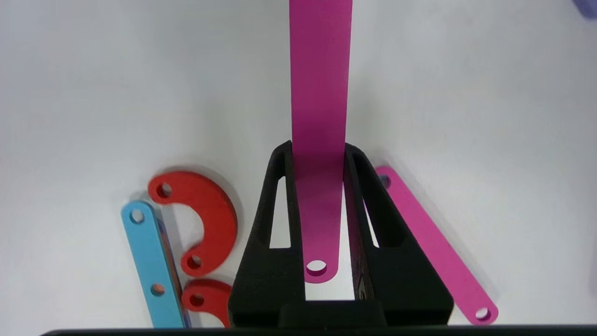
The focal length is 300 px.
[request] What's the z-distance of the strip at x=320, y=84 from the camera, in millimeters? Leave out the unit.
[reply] 105
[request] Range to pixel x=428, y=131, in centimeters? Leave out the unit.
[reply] 18.4
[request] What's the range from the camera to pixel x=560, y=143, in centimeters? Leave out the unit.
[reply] 18.3
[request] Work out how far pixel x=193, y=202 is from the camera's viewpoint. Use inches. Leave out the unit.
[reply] 7.3
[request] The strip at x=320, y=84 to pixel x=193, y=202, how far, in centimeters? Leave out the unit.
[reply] 11.9
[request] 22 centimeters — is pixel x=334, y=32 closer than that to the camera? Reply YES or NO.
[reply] YES
